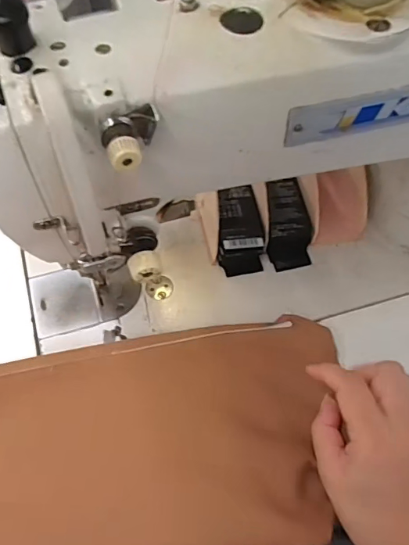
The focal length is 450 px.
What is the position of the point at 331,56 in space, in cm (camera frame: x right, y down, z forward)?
(6.0, -10.3, 22.6)

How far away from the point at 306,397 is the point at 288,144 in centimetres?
19.3

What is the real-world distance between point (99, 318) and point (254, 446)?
6.74 inches

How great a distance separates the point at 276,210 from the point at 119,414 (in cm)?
22.5

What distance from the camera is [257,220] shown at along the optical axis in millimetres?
402

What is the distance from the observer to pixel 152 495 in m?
0.305

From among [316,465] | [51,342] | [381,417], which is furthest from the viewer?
[51,342]

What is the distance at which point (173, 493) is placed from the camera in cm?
30.6

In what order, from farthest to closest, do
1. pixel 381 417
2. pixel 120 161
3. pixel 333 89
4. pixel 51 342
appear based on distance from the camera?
pixel 51 342, pixel 381 417, pixel 333 89, pixel 120 161

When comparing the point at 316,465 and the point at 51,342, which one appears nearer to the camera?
the point at 316,465

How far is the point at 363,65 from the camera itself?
231mm

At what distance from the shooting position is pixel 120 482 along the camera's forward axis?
1.008 feet

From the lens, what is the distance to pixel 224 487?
1.006 ft

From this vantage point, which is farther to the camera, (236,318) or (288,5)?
(236,318)

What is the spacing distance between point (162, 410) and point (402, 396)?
16.7 centimetres

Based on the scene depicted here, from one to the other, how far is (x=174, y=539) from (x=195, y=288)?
0.203 m

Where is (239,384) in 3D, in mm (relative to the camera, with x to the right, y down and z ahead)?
(27, 87, 342)

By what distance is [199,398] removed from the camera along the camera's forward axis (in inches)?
13.28

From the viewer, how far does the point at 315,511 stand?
0.301m

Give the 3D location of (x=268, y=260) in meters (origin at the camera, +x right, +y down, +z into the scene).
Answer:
(0.059, -0.010, 0.422)

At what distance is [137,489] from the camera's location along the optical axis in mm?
306

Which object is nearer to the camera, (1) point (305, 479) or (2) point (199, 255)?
(1) point (305, 479)

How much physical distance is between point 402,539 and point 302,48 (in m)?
0.297
